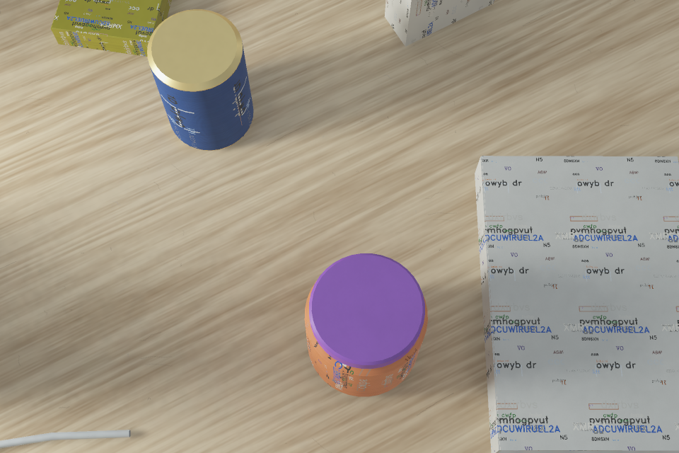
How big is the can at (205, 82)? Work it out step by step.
Actual size: about 12.4 cm
Edge pixels: (181, 11), (227, 147)
Apparent size = sqrt((227 - 181)^2 + (147 - 11)^2) = 144 px
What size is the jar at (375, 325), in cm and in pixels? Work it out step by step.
Actual size: about 8.6 cm
Edge pixels: (305, 325), (426, 325)
Apparent size = 426 - 305 = 121 px
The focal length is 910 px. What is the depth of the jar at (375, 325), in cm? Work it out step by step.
Depth = focal length * actual size / apparent size = 910 * 8.6 / 121 = 64.7 cm
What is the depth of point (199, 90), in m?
0.69
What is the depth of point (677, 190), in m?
0.74
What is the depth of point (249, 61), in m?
0.82
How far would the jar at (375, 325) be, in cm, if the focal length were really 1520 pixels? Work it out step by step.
Depth = focal length * actual size / apparent size = 1520 * 8.6 / 121 = 108.0 cm
